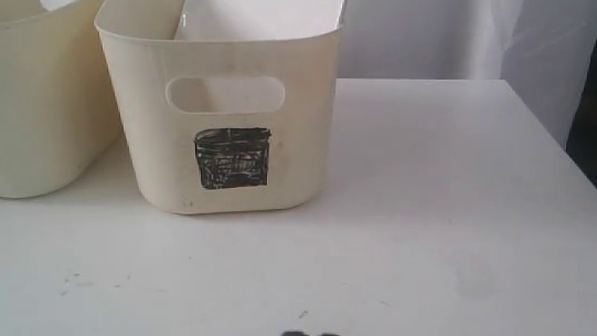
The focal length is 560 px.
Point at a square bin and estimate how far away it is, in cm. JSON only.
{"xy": [225, 114], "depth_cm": 38.5}
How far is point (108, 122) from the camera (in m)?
0.530
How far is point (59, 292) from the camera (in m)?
0.369
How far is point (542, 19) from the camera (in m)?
0.683
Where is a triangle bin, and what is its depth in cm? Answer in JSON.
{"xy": [13, 92], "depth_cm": 41.3}
